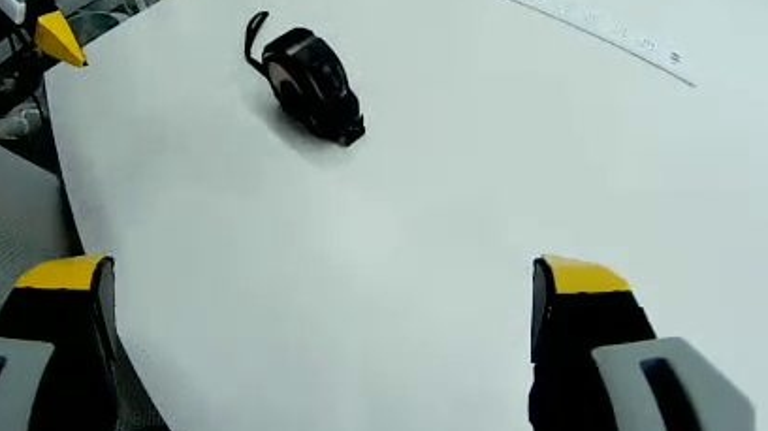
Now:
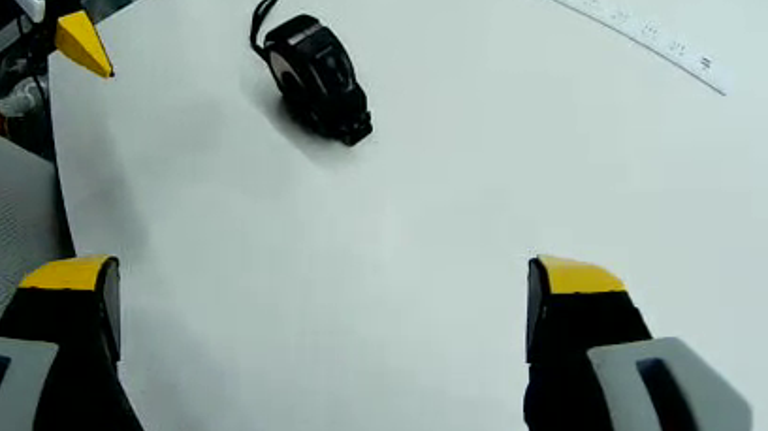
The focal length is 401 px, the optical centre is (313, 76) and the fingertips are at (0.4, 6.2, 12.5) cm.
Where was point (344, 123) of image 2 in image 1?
[339, 126]
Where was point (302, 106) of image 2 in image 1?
[301, 110]
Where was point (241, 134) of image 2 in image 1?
[239, 139]
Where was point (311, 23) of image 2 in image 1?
[306, 35]
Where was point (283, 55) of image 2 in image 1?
[282, 65]
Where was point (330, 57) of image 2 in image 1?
[325, 65]
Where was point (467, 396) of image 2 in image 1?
[466, 394]
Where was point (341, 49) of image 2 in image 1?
[335, 58]
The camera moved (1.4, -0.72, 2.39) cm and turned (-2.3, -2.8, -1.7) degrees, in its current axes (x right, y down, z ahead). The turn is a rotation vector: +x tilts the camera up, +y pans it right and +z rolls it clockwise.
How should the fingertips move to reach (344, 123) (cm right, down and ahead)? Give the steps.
Same point in image 1: (339, 126)
Lens distortion: too large to triangulate
Depth by eye ≈ 31.7 cm
Right of the camera = (x - centre x) · depth / focal length = (344 - 313) · 31.7 / 401 = 2.5 cm
Down from the camera = (y - centre y) · depth / focal length = (123 - 76) · 31.7 / 401 = 3.7 cm
From the fingertips = (right, down, depth) - fingertips = (2.5, 3.7, 31.7) - (0.4, 6.2, 12.5) = (2.1, -2.5, 19.2) cm
Between the fingers? no
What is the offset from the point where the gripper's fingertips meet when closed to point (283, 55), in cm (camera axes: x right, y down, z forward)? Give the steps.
Same point in image 1: (282, 65)
Lens distortion: small
With the camera's turn undone = (282, 65) rotated by (2.3, 2.8, 1.7) degrees = (302, 48)
Shift in x = 302 - 283 = 19 px
Pixels from centre = 302 - 313 = -11 px
Depth = (focal length · move right - pixels from centre · move ahead) / shift = (401 · 1.4 - (-11) · 2.39) / 19 = (561.4 - (-26.29)) / 19 = 587.69 / 19 = 30.9 cm
Right of the camera = (x - centre x) · depth / focal length = (283 - 313) · 30.9 / 401 = -2.3 cm
Down from the camera = (y - centre y) · depth / focal length = (55 - 76) · 30.9 / 401 = -1.6 cm
From the fingertips = (right, down, depth) - fingertips = (-2.3, -1.6, 30.9) - (0.4, 6.2, 12.5) = (-2.7, -7.8, 18.4) cm
Between the fingers? no
